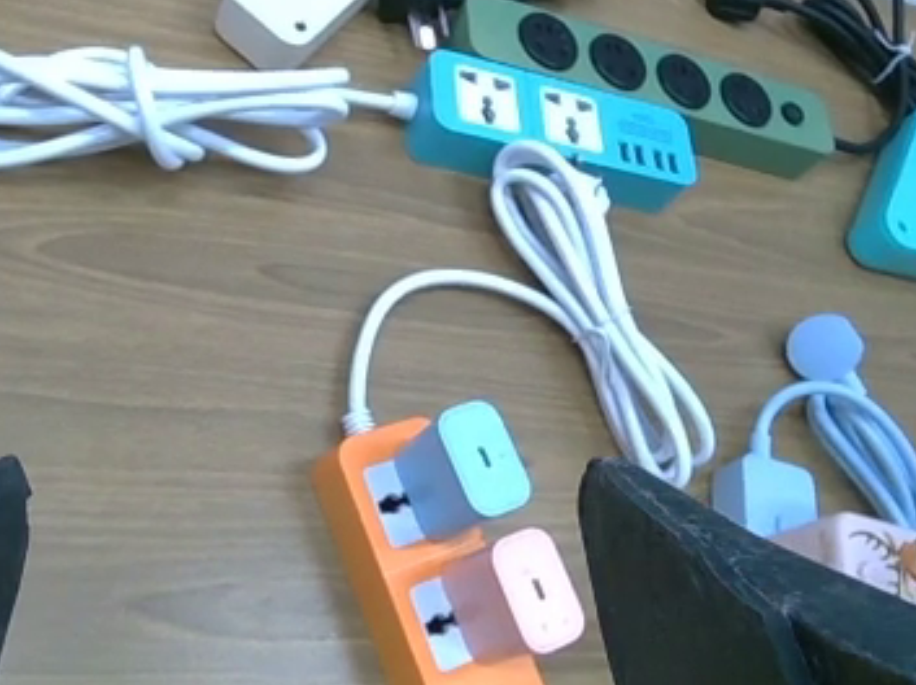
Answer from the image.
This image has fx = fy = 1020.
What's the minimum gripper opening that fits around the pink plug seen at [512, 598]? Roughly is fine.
0.05 m
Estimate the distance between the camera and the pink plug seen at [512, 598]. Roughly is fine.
0.36 m
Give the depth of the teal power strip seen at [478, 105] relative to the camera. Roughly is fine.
0.50 m
